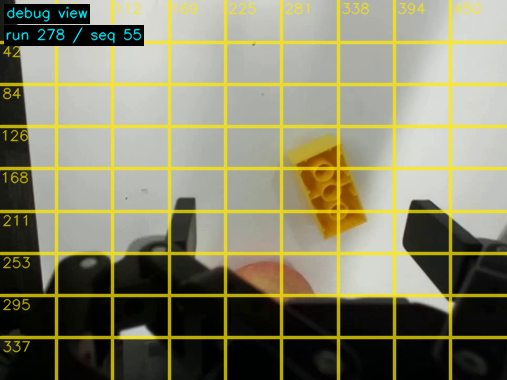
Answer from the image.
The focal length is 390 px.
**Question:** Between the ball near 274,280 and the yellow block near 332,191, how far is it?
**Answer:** 7.6 centimetres.

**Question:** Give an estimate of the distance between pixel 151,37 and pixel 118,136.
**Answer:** 6.6 centimetres.

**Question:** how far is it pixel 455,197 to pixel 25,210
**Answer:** 111.3 centimetres.

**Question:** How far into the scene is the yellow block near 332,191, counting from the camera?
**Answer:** 27.3 centimetres.

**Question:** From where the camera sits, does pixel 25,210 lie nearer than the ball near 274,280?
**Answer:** Nope.

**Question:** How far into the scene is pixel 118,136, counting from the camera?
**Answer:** 25.3 centimetres.

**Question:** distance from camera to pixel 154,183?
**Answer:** 26.8 centimetres.

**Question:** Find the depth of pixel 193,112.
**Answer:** 25.5 centimetres.

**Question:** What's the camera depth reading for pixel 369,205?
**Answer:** 29.7 centimetres.

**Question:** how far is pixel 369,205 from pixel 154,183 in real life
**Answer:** 15.9 centimetres.

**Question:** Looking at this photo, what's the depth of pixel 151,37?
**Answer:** 23.5 centimetres.

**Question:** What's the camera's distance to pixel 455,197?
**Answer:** 30.5 centimetres.

